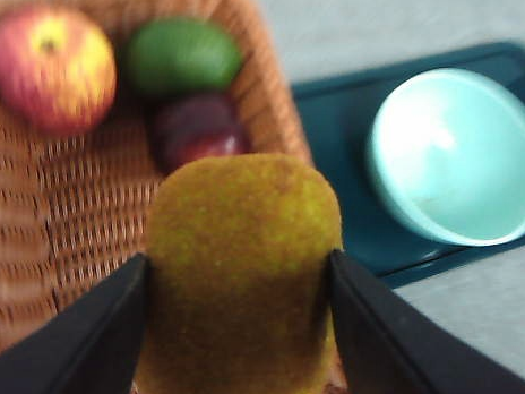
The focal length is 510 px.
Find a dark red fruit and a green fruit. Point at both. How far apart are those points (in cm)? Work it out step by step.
Dark red fruit: pixel (197, 130), depth ≈ 30.4 cm
Green fruit: pixel (180, 56), depth ≈ 32.4 cm
Offset in the image plane ≈ 4.9 cm
Depth offset = 32.4 - 30.4 = 2.0 cm
Distance = √(offset in the image plane² + depth offset²) = √(4.9² + 2.0²) = 5.3 cm
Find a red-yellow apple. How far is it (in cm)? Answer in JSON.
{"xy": [51, 68], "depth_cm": 28.9}
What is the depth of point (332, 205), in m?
0.121
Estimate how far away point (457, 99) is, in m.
0.383
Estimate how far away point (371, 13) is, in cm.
44.7
